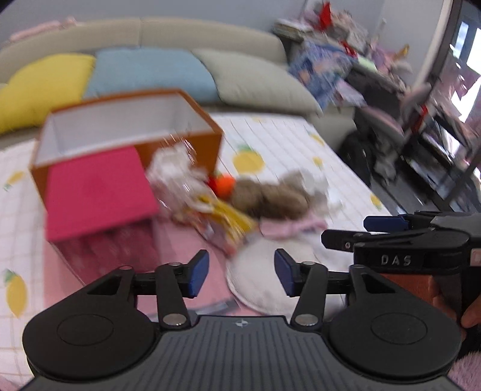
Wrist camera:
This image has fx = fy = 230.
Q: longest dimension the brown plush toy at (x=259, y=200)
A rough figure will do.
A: approximately 12 cm
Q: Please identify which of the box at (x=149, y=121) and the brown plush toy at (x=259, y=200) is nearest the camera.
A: the brown plush toy
